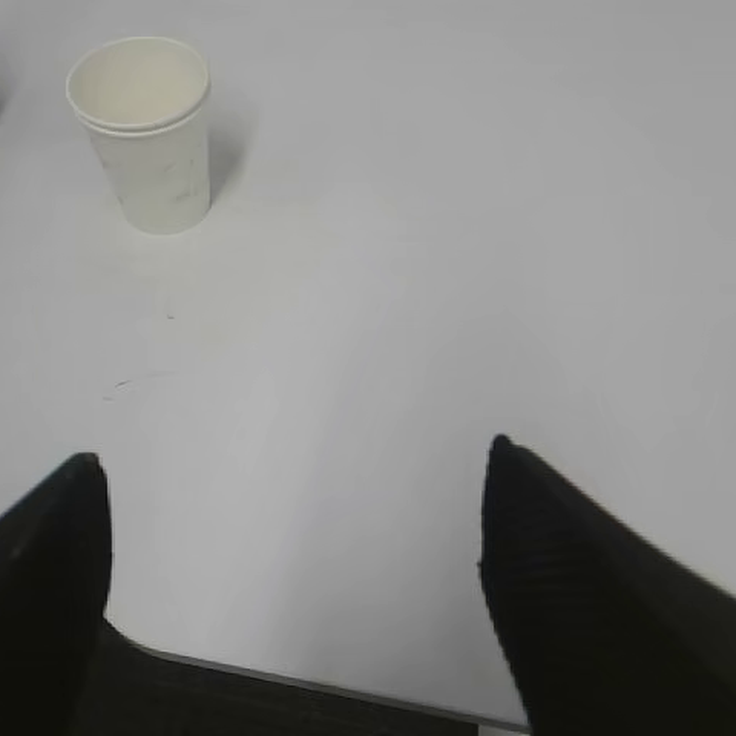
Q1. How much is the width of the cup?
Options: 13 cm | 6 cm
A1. 6 cm

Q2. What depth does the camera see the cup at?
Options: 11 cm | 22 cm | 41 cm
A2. 41 cm

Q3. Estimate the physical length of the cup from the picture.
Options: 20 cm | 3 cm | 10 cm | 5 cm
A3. 10 cm

